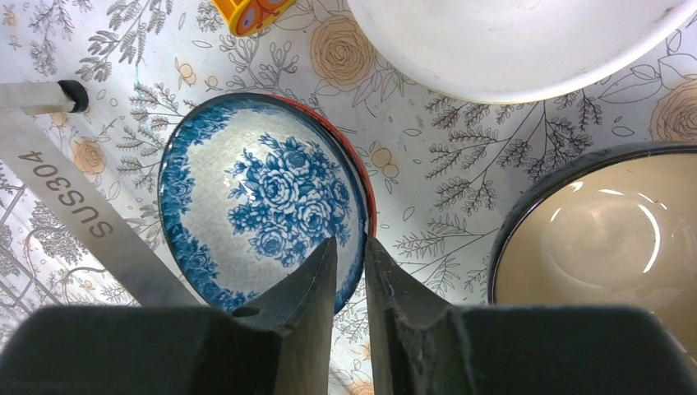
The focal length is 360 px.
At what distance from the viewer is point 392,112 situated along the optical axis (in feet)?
0.68

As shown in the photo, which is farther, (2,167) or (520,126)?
(2,167)

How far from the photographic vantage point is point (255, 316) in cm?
7.1

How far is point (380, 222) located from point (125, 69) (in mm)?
205

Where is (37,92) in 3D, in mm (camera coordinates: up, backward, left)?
(73, -235, 210)

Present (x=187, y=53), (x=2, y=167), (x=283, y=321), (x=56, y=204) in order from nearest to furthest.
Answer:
1. (x=283, y=321)
2. (x=56, y=204)
3. (x=187, y=53)
4. (x=2, y=167)

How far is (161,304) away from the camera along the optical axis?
0.21 metres

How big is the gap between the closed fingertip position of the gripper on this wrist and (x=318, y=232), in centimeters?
3.5

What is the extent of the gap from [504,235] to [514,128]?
7.4cm

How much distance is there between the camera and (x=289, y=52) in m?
0.21

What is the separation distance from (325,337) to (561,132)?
162 mm

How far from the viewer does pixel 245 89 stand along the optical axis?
22.6cm

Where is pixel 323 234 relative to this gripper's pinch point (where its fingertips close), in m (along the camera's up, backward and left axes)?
(0.002, -0.029, 0.013)

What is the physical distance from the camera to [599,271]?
19.5cm

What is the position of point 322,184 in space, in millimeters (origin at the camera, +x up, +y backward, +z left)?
(8, -172, 14)

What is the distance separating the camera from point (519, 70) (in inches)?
4.82

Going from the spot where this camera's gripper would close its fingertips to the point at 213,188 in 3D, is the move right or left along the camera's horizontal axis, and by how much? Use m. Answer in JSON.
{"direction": "left", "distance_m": 0.071}

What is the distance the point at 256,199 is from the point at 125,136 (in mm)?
150

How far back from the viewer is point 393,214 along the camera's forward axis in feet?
0.74

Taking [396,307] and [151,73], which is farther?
[151,73]

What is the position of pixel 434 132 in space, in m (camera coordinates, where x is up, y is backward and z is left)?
(0.039, -0.204, -0.047)

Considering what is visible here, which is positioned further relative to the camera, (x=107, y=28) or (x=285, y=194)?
(x=107, y=28)

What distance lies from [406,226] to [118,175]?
227 mm

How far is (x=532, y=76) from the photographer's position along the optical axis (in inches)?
4.65

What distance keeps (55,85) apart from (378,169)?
0.24m

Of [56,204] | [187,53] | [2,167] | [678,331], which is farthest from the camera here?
[2,167]

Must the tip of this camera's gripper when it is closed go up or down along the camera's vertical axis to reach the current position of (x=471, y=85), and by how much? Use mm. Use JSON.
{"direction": "up", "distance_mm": 58}
